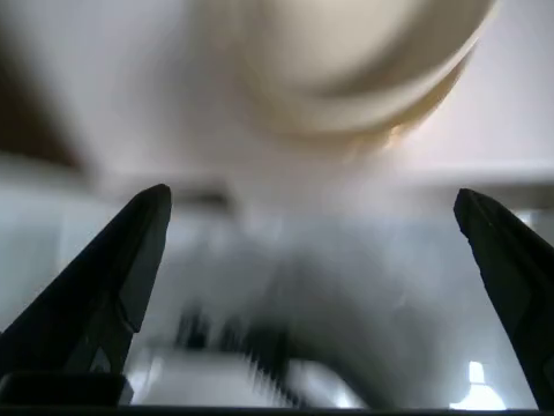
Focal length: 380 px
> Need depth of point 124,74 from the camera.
272 mm
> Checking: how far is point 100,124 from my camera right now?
278 mm
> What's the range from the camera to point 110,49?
272 mm
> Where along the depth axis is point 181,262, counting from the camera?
712 mm
